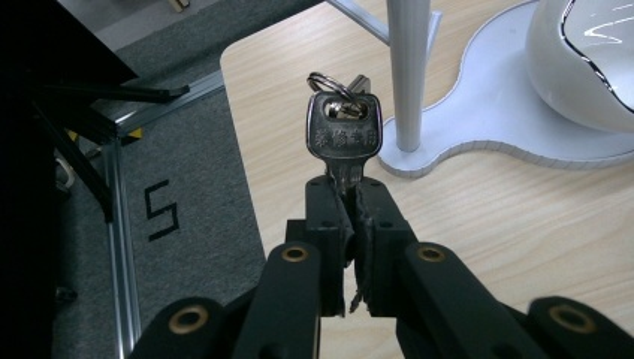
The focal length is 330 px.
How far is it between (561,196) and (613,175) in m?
0.042

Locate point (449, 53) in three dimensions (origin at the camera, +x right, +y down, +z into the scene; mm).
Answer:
(133, -128, 326)

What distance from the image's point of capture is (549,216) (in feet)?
0.834

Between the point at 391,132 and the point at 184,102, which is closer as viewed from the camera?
the point at 391,132

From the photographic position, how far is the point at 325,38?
0.372 m

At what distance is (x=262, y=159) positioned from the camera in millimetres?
335

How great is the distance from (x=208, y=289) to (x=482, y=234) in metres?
0.892

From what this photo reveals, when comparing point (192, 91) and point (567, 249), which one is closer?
point (567, 249)

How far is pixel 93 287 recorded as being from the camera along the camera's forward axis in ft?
3.526

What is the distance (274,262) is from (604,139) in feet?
0.991

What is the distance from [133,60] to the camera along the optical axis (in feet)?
4.744

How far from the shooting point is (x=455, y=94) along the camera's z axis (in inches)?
11.61

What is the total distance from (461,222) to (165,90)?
1.248m

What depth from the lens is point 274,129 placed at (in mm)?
345

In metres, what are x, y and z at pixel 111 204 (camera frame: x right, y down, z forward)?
(-0.736, 0.087, 1.154)

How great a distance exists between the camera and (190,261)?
1.020 meters

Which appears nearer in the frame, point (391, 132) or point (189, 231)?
point (391, 132)
